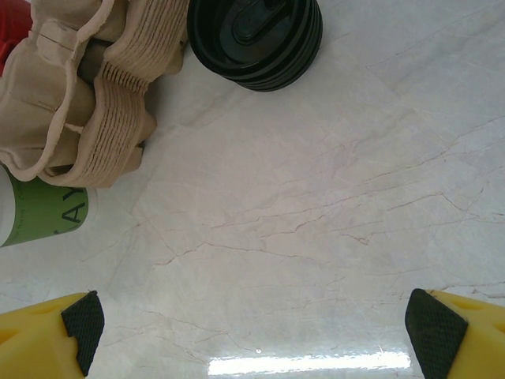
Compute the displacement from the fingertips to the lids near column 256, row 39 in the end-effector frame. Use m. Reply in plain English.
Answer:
The hand-frame displacement from the fingertips to the lids near column 256, row 39 is 0.003 m to the right, 0.072 m up and 0.182 m forward.
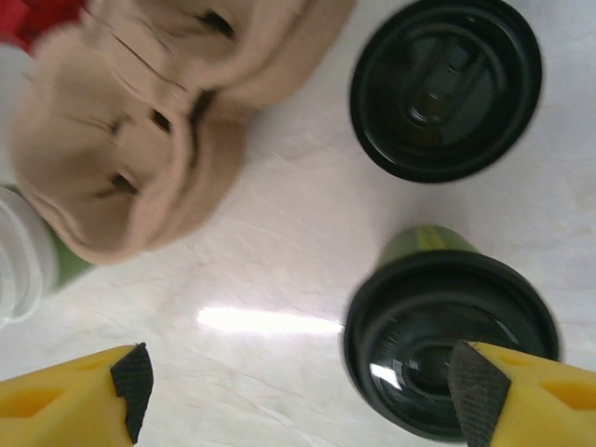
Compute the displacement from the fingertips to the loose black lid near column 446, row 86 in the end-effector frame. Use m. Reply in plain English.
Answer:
The hand-frame displacement from the fingertips to the loose black lid near column 446, row 86 is 0.077 m to the right, 0.054 m up and 0.133 m forward.
